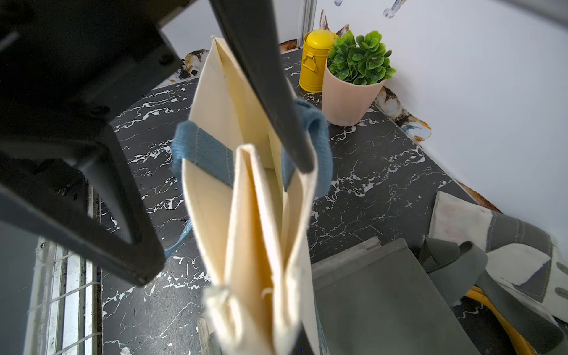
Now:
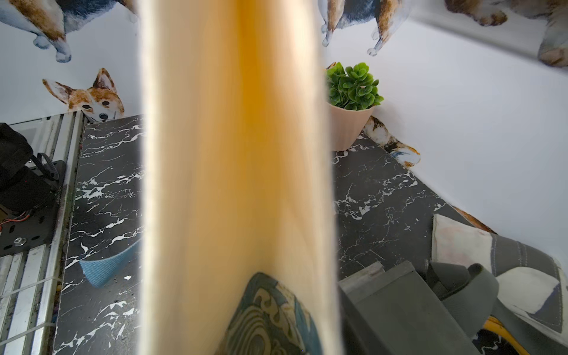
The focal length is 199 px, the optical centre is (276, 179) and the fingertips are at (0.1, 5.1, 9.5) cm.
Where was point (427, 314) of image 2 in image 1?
[413, 285]
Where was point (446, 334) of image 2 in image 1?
[428, 302]
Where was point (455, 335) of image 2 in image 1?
[436, 302]
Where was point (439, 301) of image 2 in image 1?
[426, 274]
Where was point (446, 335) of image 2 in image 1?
[428, 302]
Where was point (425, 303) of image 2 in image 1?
[413, 275]
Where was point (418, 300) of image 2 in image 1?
[407, 273]
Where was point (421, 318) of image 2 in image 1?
[408, 287]
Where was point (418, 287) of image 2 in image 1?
[409, 262]
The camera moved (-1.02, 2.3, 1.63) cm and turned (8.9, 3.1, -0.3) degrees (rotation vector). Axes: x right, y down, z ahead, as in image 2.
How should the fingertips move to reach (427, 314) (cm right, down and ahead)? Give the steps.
In image 1: (413, 285)
Lens distortion: small, but non-square pixels can throw off triangulation
Depth by eye ~ 23.9 cm
Right of the camera ~ 18.3 cm
Down from the camera ~ 15.1 cm
From the fingertips = (right, down, depth) - fingertips = (18.3, 15.1, 23.9) - (0.1, 5.1, 9.5) = (18.2, 10.0, 14.4) cm
If I closed now, would that point be between the fingertips? no
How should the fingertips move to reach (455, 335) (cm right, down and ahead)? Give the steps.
In image 1: (436, 302)
Lens distortion: small, but non-square pixels can throw off triangulation
Depth by eye ~ 22.3 cm
Right of the camera ~ 20.3 cm
Down from the camera ~ 16.2 cm
From the fingertips = (right, down, depth) - fingertips = (20.3, 16.2, 22.3) - (0.1, 5.1, 9.5) = (20.2, 11.1, 12.8) cm
If I closed now, would that point be between the fingertips? no
